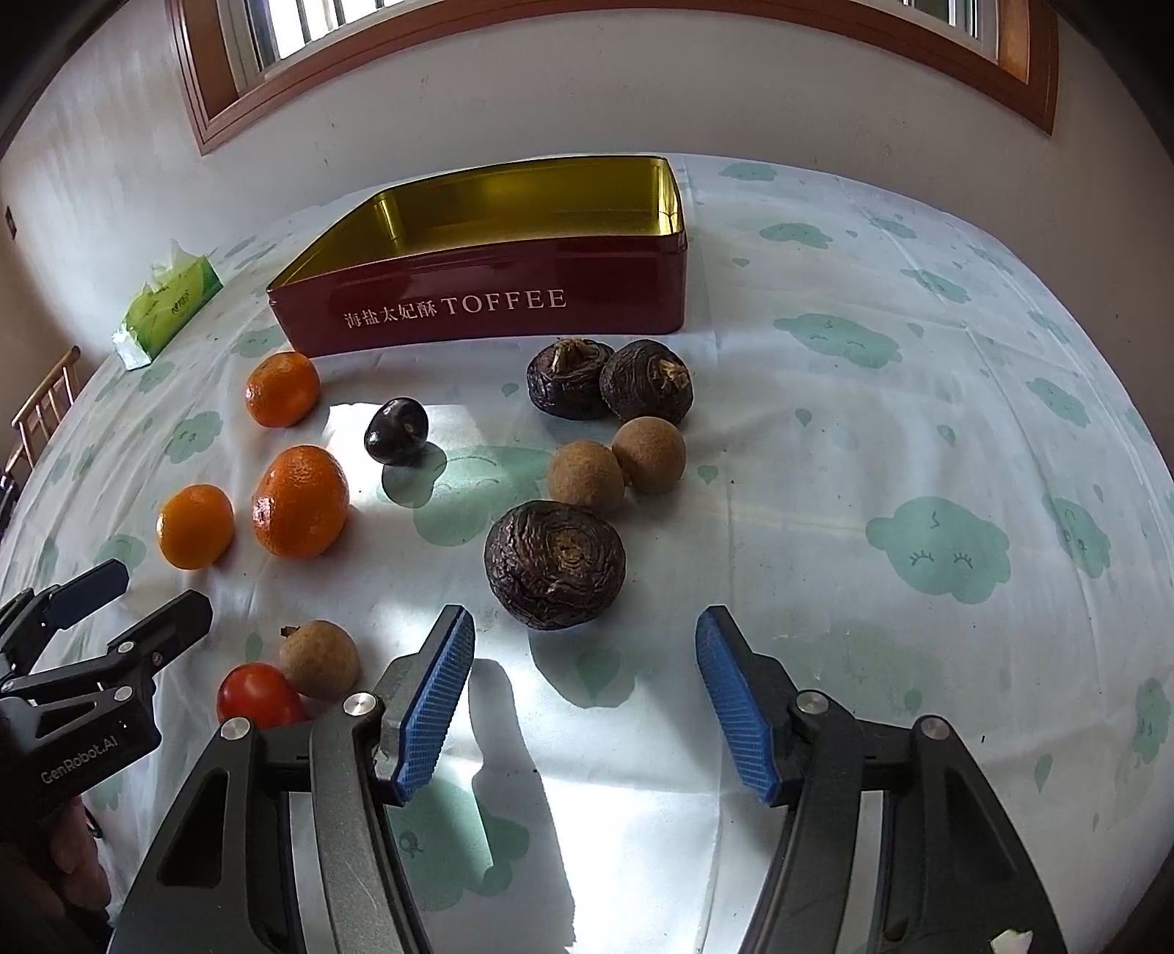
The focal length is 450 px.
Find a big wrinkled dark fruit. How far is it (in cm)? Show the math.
Position in the image: (556, 563)
Endpoints: (489, 584), (621, 540)
Size in pixels = sqrt((621 - 489)**2 + (584 - 540)**2) = 139 px
Actual size ~ 3.8 cm
Depth = focal length * actual size / size in pixels = 450 * 3.8 / 139 = 12.3 cm
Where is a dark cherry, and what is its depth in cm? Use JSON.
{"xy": [397, 431], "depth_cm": 15.7}
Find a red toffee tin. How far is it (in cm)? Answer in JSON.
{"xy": [514, 294], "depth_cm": 18.8}
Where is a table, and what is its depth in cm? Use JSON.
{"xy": [918, 368], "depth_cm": 18.2}
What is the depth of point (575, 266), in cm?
17.4
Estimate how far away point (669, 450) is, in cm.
14.0
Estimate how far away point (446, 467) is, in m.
0.167
